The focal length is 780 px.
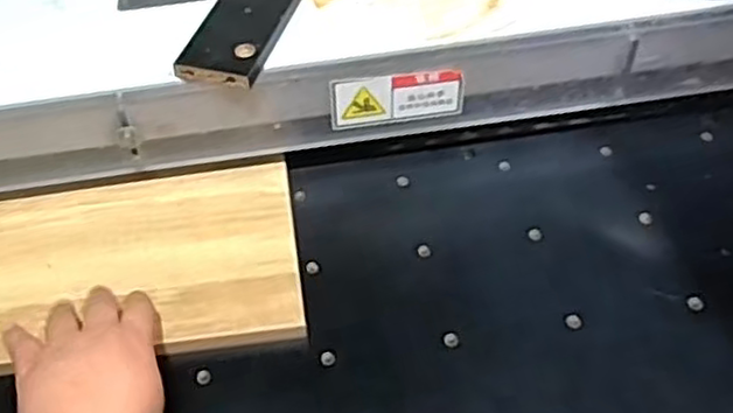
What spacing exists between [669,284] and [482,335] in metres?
0.136

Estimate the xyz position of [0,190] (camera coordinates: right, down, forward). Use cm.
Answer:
(-28.8, -1.2, 59.0)

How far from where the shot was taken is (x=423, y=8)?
23.26 inches

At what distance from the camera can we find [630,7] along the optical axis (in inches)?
23.30

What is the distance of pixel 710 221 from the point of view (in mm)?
598

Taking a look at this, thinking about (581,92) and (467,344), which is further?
(581,92)

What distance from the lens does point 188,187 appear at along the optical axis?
0.606 metres

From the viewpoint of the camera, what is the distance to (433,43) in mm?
565

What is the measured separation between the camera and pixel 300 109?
1.895ft

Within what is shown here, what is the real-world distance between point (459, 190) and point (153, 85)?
0.808ft

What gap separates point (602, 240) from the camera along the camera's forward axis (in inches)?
23.03

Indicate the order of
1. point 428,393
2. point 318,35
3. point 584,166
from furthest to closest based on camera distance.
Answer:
point 584,166 → point 318,35 → point 428,393

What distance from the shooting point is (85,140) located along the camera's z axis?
22.16 inches

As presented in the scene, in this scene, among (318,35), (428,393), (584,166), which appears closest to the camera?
(428,393)

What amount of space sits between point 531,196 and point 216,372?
271 millimetres

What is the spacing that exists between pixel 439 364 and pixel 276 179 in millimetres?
193

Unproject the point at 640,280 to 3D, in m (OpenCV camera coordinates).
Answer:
(0.187, 0.050, 0.565)

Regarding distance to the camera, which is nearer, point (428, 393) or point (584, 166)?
point (428, 393)

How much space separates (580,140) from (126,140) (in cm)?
36.3

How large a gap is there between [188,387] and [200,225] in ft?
0.406

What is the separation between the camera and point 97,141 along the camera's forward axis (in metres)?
0.565

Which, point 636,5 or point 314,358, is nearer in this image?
point 314,358

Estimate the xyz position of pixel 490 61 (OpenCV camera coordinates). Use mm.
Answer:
(91, -107, 580)
